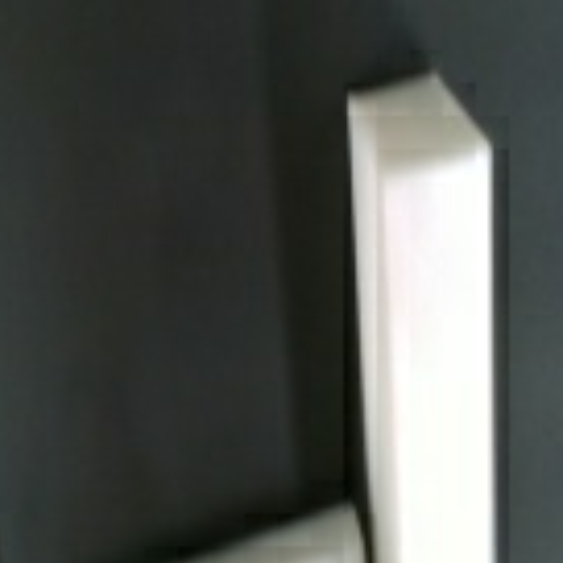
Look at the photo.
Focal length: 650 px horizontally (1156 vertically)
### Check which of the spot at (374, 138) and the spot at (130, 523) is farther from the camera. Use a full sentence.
In this photo, of the spot at (374, 138) and the spot at (130, 523), the more distant one is the spot at (130, 523).

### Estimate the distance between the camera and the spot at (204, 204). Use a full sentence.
Seen from the camera, the spot at (204, 204) lies at a depth of 15.3 centimetres.

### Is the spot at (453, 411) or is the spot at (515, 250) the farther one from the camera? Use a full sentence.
When the spot at (453, 411) and the spot at (515, 250) are compared by camera distance, the farther is the spot at (515, 250).

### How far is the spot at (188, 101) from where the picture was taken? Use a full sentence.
In this image, the depth of the spot at (188, 101) is roughly 14.7 centimetres.

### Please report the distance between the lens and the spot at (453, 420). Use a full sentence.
The estimated depth of the spot at (453, 420) from the camera is 13.8 centimetres.

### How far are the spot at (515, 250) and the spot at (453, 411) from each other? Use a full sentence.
Measured in 3D, the distance from the spot at (515, 250) to the spot at (453, 411) is 4.1 centimetres.

